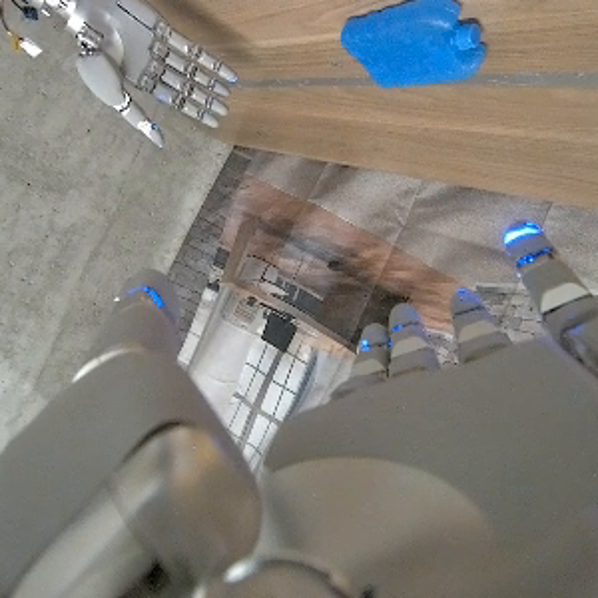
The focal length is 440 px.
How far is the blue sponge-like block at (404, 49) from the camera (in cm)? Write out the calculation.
Real size ≈ 12.6 cm
Edge pixels: (361, 63), (479, 27)
Apparent size = √((479 − 361)² + (63 − 27)²) = 123 px
Distance from the camera = focal length × real size / apparent size = 440 × 12.6 / 123 = 45.1 cm
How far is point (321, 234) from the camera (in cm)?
90.1
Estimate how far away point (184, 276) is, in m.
1.119
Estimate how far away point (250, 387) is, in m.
0.908
